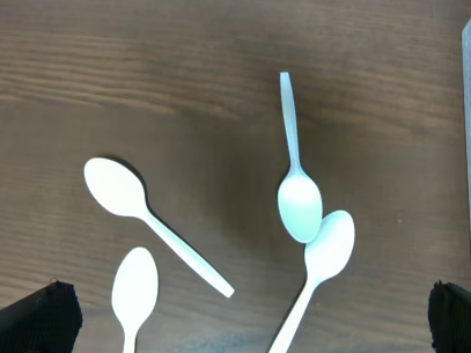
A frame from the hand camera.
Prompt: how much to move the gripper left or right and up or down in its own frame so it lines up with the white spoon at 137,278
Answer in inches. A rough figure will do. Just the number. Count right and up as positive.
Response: [-4, -6]

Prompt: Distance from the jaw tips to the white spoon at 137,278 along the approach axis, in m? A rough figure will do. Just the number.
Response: 0.17

